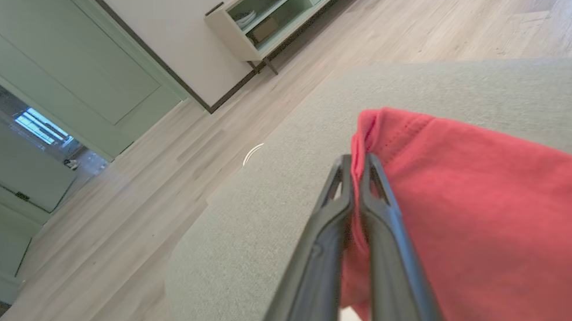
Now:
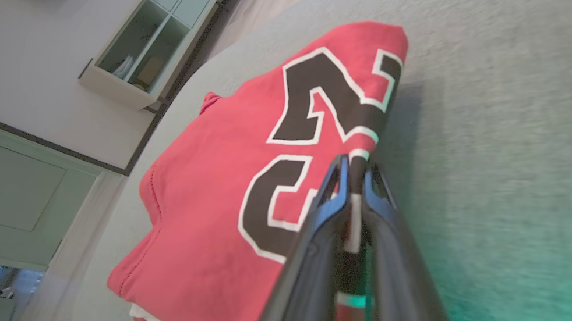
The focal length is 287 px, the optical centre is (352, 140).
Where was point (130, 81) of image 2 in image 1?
[247, 34]
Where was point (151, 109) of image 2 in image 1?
[251, 63]
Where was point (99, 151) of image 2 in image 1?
[197, 83]
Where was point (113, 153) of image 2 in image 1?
[206, 89]
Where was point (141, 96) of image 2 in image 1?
[250, 50]
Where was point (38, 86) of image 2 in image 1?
[171, 10]
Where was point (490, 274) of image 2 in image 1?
out of view
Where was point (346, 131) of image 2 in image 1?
out of view
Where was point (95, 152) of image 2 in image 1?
[193, 83]
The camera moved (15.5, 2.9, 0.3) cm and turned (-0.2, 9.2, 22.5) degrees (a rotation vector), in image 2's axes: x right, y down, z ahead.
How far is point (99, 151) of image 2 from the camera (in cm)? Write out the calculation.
Same point in image 1: (197, 83)
Lens distortion: too large to triangulate
Depth by eye ~ 175.5 cm
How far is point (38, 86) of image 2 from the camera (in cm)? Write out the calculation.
Same point in image 1: (171, 10)
Lens distortion: too large to triangulate
Depth by eye ~ 154.1 cm
